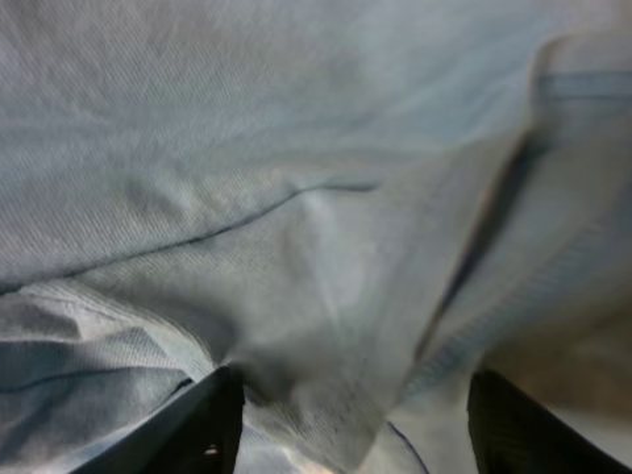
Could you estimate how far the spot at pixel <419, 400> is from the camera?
102 mm
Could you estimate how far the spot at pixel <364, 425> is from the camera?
106 mm
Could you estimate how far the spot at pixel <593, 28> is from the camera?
84 mm
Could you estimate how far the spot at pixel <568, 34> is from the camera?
84 mm
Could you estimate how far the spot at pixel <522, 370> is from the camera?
97 mm
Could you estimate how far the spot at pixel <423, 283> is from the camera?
94 mm
